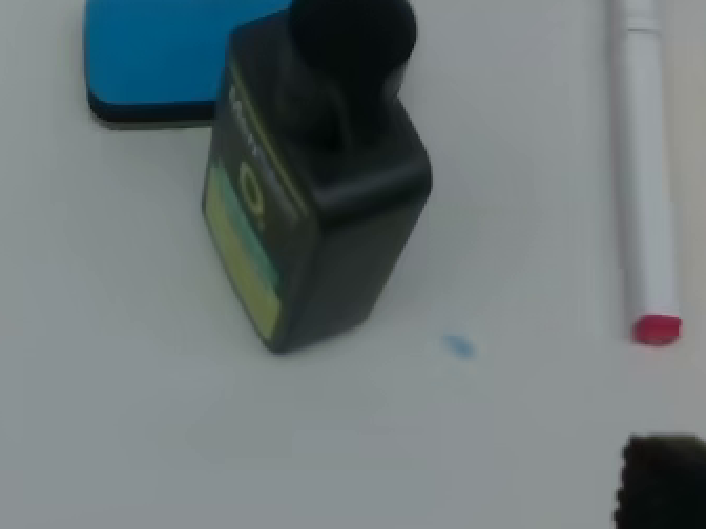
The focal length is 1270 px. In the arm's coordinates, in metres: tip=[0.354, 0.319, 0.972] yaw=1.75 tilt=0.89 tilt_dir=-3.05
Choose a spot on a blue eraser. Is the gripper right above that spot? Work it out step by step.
Blue eraser: at (154, 40)
Where the gripper would land: below the picture
Gap right in the picture: about 0.018 m
Gap up in the picture: about 0.213 m
Picture right, in the arm's axes = (cos(yaw), sin(yaw)) = (cos(1.75), sin(1.75)) = (-0.178, 0.984)
Picture up, in the arm's axes = (-sin(yaw), cos(yaw)) = (-0.984, -0.178)
Move = gap right * picture right + gap up * picture up = 0.018 * (-0.178, 0.984) + 0.213 * (-0.984, -0.178) = (-0.213, -0.020) m
Target = tip + move = (0.354, 0.319) + (-0.213, -0.020) = (0.141, 0.299) m
Distance to move = sqrt((-0.213)^2 + (-0.020)^2) = 0.214 m
Lined up (within 0.02 m)? 0.214 >= 0.02, so no
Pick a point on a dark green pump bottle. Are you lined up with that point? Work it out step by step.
Dark green pump bottle: at (318, 179)
Where the gripper would land: below the picture
Gap right in the picture: about 0.052 m
Gap up in the picture: about 0.117 m
Picture right, in the arm's axes = (cos(yaw), sin(yaw)) = (cos(1.75), sin(1.75)) = (-0.178, 0.984)
Picture up, in the arm's axes = (-sin(yaw), cos(yaw)) = (-0.984, -0.178)
Move = gap right * picture right + gap up * picture up = 0.052 * (-0.178, 0.984) + 0.117 * (-0.984, -0.178) = (-0.124, 0.030) m
Target = tip + move = (0.354, 0.319) + (-0.124, 0.030) = (0.230, 0.349) m
Distance to move = sqrt((-0.124)^2 + 0.030^2) = 0.128 m
Lined up (within 0.02 m)? 0.128 >= 0.02, so no
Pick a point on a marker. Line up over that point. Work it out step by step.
Marker: at (635, 26)
Where the gripper would land: below the picture
Gap right in the picture: about 0.192 m
Gap up in the picture: about 0.227 m
Picture right, in the arm's axes = (cos(yaw), sin(yaw)) = (cos(1.75), sin(1.75)) = (-0.178, 0.984)
Picture up, in the arm's axes = (-sin(yaw), cos(yaw)) = (-0.984, -0.178)
Move = gap right * picture right + gap up * picture up = 0.192 * (-0.178, 0.984) + 0.227 * (-0.984, -0.178) = (-0.258, 0.149) m
Target = tip + move = (0.354, 0.319) + (-0.258, 0.149) = (0.096, 0.468) m
Distance to move = sqrt((-0.258)^2 + 0.149^2) = 0.298 m
Already lined up (within 0.02 m)? 0.298 >= 0.02, so no
